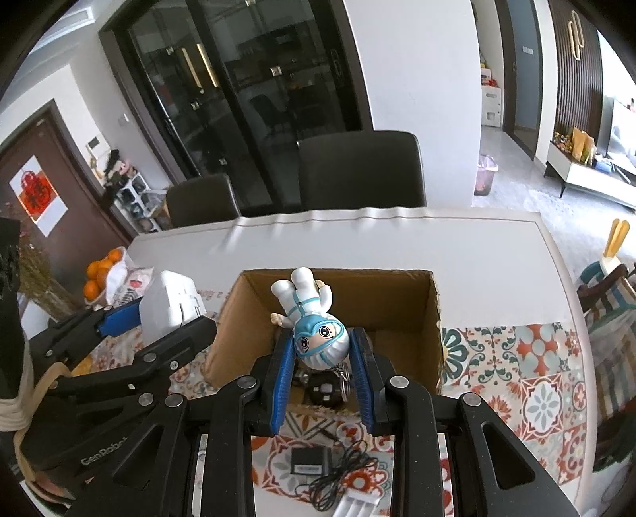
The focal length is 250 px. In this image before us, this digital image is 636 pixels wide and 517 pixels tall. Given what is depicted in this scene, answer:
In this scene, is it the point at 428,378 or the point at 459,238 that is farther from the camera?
the point at 459,238

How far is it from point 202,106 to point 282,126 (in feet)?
2.05

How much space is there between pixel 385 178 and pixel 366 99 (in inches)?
27.12

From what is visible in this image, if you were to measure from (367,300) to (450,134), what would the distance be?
4.077 feet

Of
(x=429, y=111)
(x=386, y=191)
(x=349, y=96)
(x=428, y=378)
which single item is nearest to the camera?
(x=428, y=378)

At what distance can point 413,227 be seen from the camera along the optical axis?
1.612ft

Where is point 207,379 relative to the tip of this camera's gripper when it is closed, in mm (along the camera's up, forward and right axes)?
(-76, 95, -123)

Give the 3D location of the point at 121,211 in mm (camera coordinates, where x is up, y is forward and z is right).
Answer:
(574, 1646, -1848)

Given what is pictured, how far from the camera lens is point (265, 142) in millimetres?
1405

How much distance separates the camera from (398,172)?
627 millimetres

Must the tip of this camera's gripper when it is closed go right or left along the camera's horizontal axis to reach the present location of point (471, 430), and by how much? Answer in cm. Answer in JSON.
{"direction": "right", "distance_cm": 4.2}

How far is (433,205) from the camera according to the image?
142.3 cm

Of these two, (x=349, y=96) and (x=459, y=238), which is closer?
(x=459, y=238)

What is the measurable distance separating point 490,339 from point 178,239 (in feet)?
2.88

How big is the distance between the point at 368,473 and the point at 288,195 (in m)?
1.76

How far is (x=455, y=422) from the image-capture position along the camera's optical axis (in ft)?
0.20

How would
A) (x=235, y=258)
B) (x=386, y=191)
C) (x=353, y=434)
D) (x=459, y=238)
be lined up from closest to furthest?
(x=353, y=434) → (x=459, y=238) → (x=235, y=258) → (x=386, y=191)

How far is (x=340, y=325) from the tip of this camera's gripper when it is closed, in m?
0.02

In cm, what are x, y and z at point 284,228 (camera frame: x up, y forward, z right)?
(11.3, 59.3, -9.3)

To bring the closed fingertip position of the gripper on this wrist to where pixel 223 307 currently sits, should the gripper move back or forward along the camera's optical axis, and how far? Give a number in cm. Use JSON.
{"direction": "forward", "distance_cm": 14.6}

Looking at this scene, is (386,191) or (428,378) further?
(386,191)

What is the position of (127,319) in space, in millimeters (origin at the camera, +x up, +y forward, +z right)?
(-33, 132, -139)

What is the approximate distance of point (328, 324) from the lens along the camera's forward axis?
4.36 inches

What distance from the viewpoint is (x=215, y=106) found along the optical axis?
1228 millimetres

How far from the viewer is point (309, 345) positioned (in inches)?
4.29

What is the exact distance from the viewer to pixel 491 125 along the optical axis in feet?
7.55
